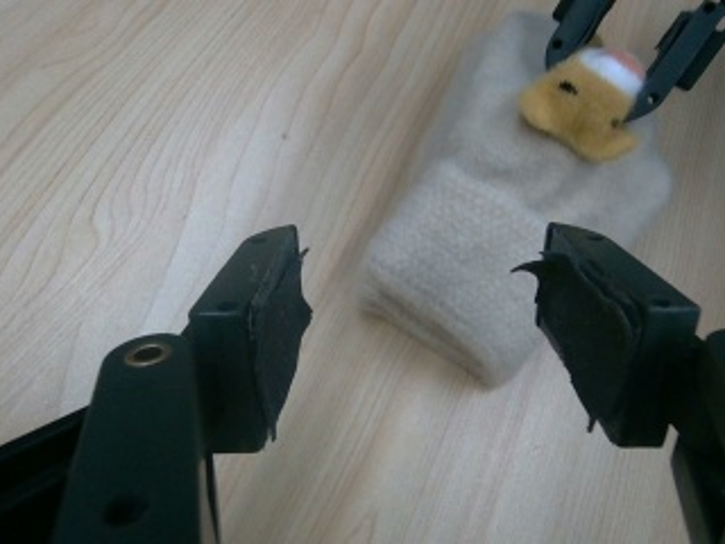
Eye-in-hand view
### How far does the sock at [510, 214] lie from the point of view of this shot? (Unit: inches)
The depth is 7.3in.

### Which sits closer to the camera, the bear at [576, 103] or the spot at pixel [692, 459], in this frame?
The closer one is the spot at pixel [692, 459].

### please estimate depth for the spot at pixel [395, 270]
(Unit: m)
About 0.192m.

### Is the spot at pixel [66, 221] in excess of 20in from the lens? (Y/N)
N

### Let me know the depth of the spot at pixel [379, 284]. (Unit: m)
I'd estimate 0.197m.

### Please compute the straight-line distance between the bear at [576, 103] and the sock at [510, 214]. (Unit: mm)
About 48mm, straight-line.

